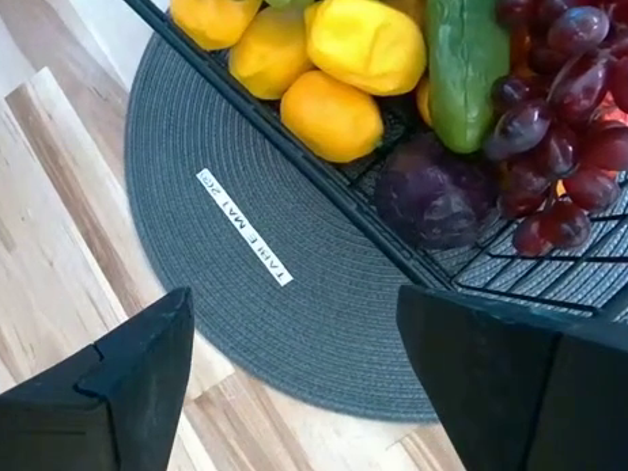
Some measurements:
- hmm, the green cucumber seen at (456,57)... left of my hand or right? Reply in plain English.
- Aligning the TCP with the green cucumber seen at (456,57) requires a shift to the right.
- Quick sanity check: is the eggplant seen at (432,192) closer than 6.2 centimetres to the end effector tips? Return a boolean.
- false
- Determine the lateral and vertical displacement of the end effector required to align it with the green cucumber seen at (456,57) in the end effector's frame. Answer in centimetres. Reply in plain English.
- The in-plane displacement from the gripper axis to the green cucumber seen at (456,57) amounts to 8.1 centimetres right and 5.9 centimetres up.
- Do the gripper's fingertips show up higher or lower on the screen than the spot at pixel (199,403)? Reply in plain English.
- The gripper's fingertips are higher in the photo.
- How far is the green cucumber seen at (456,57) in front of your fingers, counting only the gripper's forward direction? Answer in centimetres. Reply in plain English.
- Moving straight along its axis, the tool tip reaches the level of the green cucumber seen at (456,57) after 12.4 centimetres.
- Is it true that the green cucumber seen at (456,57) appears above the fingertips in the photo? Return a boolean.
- True.
